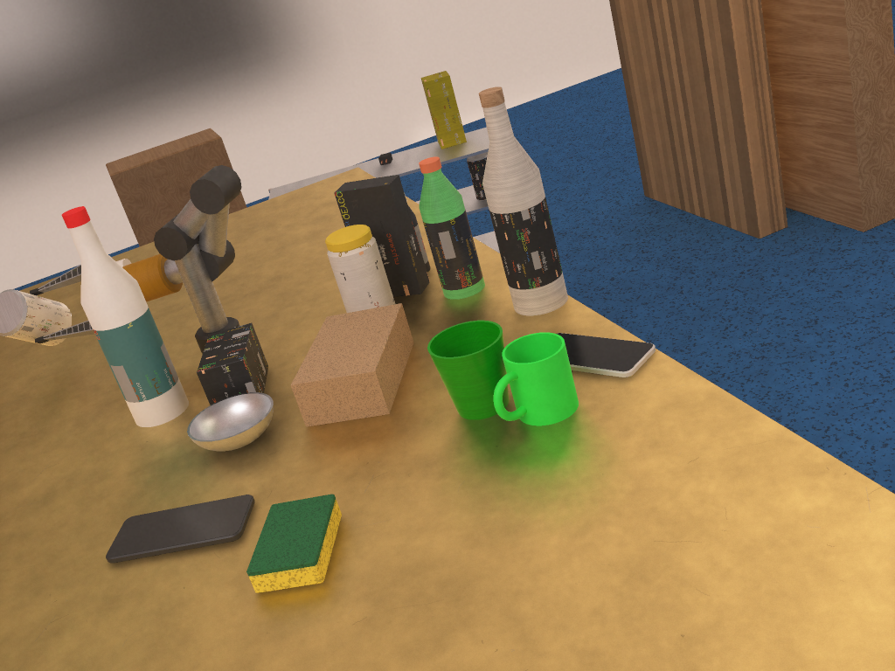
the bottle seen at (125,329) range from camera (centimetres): 130
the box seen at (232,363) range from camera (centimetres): 130
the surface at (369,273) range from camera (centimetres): 142
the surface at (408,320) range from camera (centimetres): 146
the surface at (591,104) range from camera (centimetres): 575
